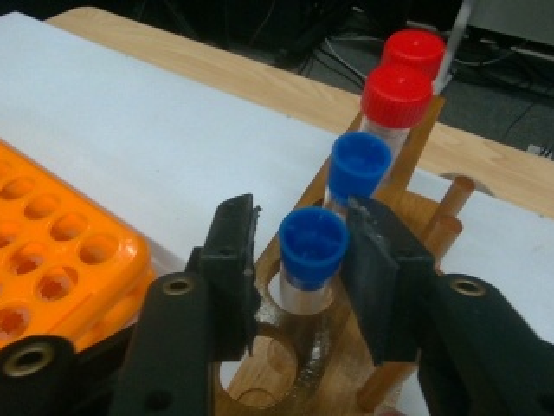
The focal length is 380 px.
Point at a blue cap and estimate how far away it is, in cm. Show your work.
Position in the image: (312, 231)
Opposite edges: (313, 207), (313, 290)
Span in the image = 290 - 207 = 83 px
Real span ≈ 1.8 cm
Distance = focal length · real span / span in the image = 380 · 1.8 / 83 = 8.2 cm
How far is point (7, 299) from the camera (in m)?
0.156
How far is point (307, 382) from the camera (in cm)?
8.7
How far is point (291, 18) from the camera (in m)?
1.423
